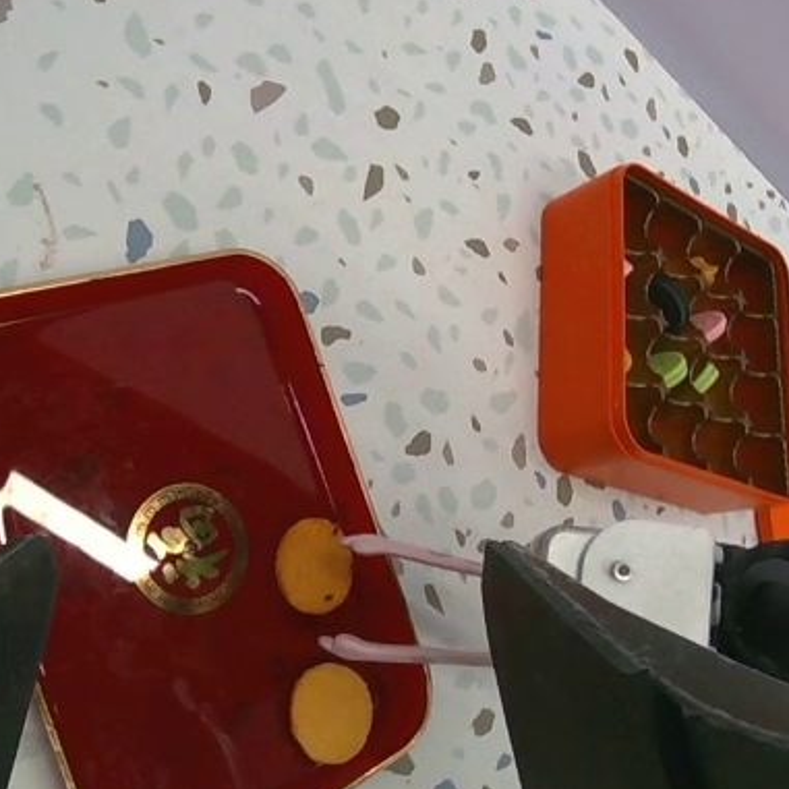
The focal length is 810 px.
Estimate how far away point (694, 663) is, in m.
0.089
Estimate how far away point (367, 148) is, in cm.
44.7
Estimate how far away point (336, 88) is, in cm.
44.4
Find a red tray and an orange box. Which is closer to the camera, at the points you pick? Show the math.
Red tray: at (135, 415), depth ~ 34.5 cm
Orange box: at (719, 450), depth ~ 51.2 cm
Comparison: 34.5 < 51.2
Closer: red tray
